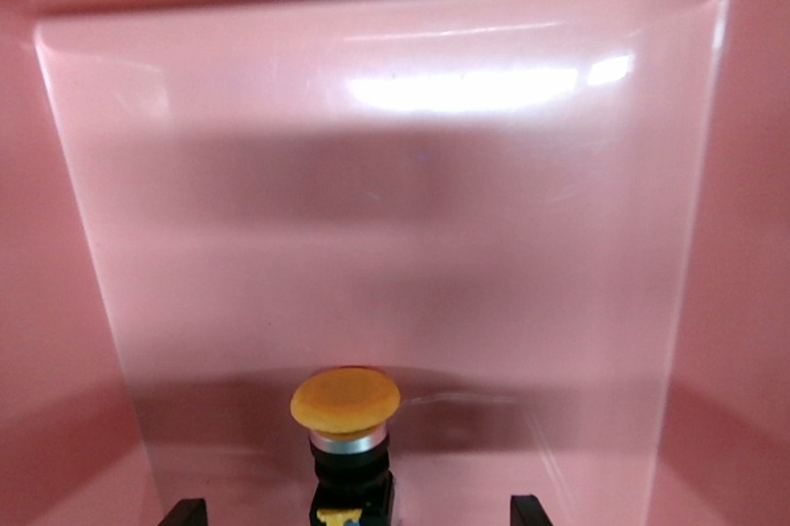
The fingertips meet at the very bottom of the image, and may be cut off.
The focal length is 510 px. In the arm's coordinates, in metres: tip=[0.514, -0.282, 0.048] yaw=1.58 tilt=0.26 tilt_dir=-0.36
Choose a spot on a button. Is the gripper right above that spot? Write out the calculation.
Button: pixel (349, 467)
Where the gripper would land: (368, 468)
Offset right in the image: about -0.007 m
Offset up in the image: about 0.002 m
Image right, in the arm's axes = (cos(yaw), sin(yaw)) = (cos(1.58), sin(1.58)) = (-0.009, 1.000)
Image up, in the arm's axes = (-sin(yaw), cos(yaw)) = (-1.000, -0.009)
Move = offset right * image right + offset up * image up = -0.007 * (-0.009, 1.000) + 0.002 * (-1.000, -0.009) = (-0.002, -0.007) m
Goal = tip + move = (0.514, -0.282) + (-0.002, -0.007) = (0.512, -0.289) m
Length of the move = sqrt((-0.002)^2 + (-0.007)^2) = 0.007 m
Lined up (within 0.02 m)? 0.007 < 0.02, so yes
